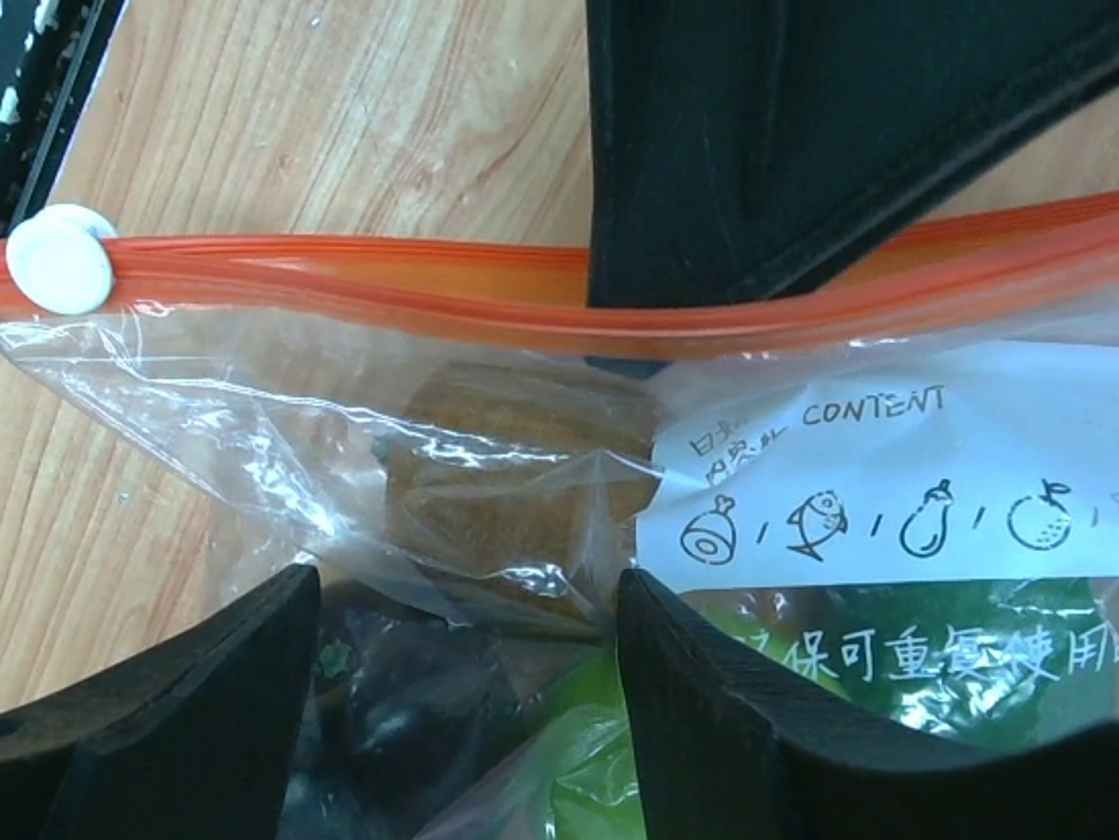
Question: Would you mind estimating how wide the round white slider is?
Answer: About 16 mm.

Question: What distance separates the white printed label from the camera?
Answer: About 136 mm.

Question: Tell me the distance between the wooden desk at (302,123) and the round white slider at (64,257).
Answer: They're about 76 mm apart.

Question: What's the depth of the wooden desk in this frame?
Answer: Maybe 181 mm.

